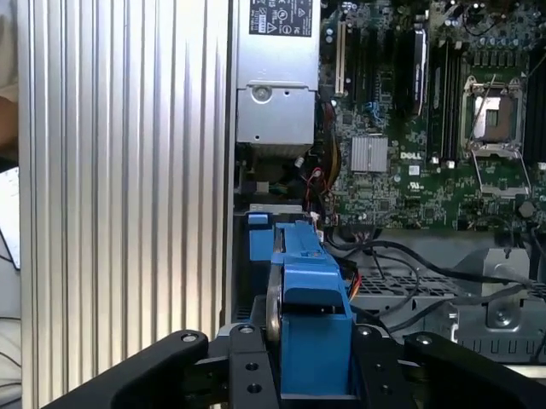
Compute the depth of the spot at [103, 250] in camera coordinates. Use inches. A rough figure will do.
17 in
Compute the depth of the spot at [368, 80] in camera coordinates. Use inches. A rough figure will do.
16 in
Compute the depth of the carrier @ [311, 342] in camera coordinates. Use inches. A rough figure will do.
4 in
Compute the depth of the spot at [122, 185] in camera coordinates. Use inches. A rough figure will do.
17 in
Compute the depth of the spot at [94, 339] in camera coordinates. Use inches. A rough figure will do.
18 in
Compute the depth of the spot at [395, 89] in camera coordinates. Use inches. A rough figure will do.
16 in
